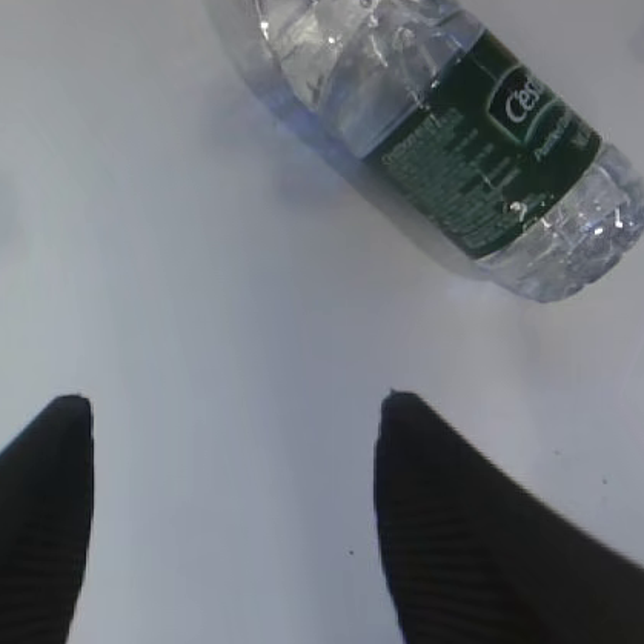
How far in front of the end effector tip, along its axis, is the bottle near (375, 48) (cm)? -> The bottle near (375, 48): 15.2 cm.
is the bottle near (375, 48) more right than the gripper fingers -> yes
